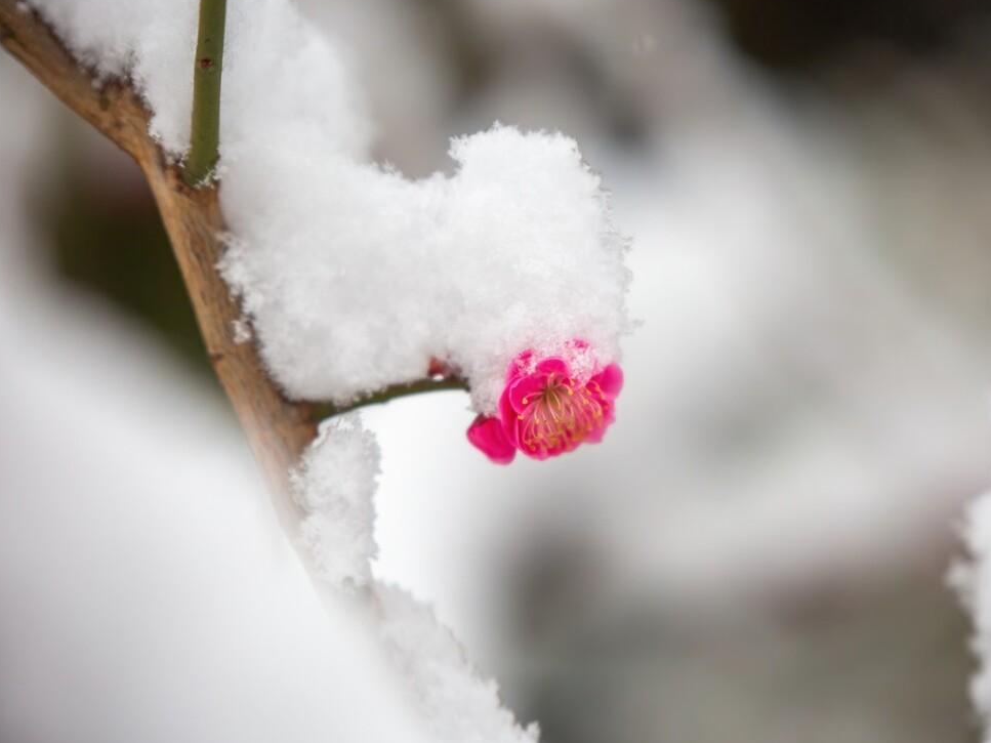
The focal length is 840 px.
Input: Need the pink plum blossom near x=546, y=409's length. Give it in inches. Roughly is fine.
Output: 1 in
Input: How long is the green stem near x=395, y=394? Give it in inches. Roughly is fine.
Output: 1 in
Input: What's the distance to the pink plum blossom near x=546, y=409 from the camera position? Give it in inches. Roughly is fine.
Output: 5 in
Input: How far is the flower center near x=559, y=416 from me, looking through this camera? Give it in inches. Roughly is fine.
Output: 5 in
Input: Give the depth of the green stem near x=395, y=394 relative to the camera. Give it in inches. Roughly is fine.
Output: 5 in
